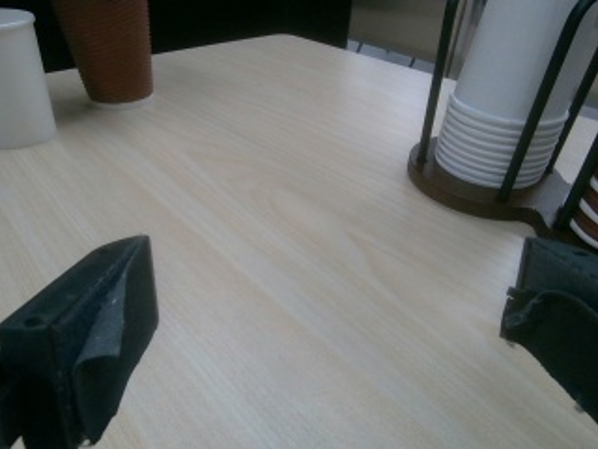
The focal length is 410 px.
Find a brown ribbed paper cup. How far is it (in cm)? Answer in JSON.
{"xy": [103, 23], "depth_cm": 34.7}
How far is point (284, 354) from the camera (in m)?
0.178
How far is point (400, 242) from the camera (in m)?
0.244
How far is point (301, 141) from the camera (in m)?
0.350
